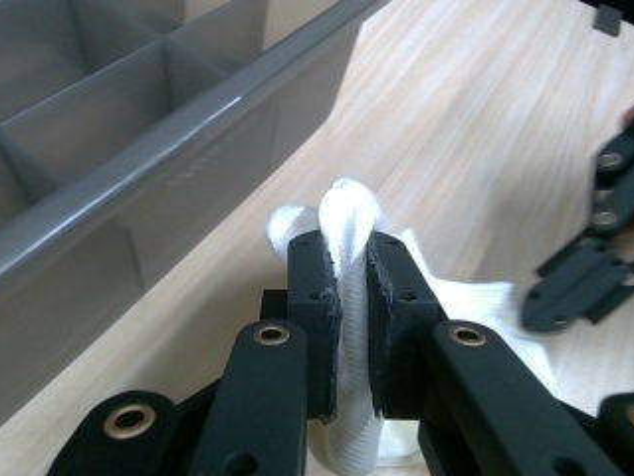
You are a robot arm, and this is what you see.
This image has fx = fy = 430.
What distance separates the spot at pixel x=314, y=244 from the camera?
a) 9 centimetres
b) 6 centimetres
a)

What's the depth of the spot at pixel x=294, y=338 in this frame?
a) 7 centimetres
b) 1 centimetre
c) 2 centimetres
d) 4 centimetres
a)

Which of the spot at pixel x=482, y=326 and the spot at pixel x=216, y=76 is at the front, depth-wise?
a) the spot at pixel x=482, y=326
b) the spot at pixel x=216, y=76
a)

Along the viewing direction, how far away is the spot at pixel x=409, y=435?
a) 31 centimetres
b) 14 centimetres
b)

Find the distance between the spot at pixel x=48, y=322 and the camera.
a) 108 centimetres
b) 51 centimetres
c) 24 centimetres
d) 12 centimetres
d)

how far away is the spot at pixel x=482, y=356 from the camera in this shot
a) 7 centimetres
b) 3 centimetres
a)

